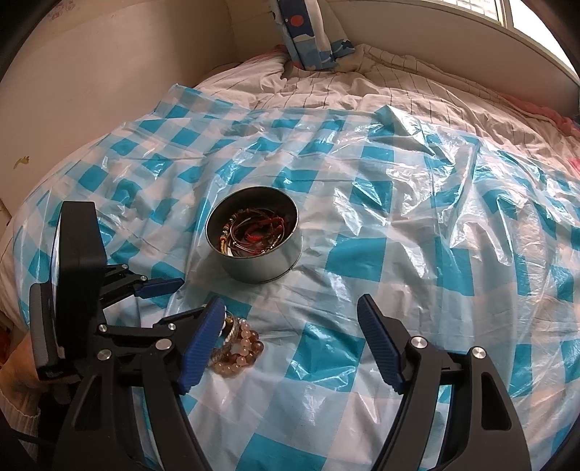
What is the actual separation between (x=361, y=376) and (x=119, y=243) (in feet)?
1.27

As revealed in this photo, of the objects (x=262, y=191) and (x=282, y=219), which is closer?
(x=282, y=219)

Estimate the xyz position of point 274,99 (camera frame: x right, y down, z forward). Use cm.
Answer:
(-5.0, -44.4, 58.5)

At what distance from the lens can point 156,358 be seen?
0.201 ft

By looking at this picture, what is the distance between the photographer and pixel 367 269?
0.21 m

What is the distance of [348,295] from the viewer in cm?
19.8

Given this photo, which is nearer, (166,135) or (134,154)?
(134,154)

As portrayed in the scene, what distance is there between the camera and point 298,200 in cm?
29.1

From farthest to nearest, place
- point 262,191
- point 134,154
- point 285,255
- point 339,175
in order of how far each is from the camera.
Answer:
1. point 134,154
2. point 339,175
3. point 262,191
4. point 285,255

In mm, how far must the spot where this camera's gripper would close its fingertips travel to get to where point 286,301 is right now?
78

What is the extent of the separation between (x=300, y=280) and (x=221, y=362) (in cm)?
11.0

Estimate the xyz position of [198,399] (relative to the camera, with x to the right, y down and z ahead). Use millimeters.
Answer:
(-77, 130, 139)

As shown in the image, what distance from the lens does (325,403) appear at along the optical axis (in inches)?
5.24

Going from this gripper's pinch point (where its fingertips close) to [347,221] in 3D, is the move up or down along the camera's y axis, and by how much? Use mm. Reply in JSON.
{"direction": "up", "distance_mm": 63}

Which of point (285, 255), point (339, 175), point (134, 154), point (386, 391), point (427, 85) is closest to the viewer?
point (386, 391)

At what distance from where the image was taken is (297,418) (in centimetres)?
12.5

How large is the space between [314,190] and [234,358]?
0.751 ft

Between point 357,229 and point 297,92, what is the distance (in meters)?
0.59

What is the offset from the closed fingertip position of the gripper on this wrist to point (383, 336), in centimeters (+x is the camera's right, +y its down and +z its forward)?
(3.7, 0.2, -4.9)

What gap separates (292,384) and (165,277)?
18.9 cm

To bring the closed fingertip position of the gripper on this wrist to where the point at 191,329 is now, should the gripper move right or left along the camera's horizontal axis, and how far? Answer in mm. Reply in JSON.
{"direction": "left", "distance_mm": 44}

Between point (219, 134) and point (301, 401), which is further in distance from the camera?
point (219, 134)

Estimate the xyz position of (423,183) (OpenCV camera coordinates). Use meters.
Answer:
(0.193, -0.087, 0.274)

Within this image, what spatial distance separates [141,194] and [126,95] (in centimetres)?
59.6

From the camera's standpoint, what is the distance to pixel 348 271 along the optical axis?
21.3 centimetres

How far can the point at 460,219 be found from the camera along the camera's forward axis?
21.1 cm

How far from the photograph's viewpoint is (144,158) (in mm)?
385
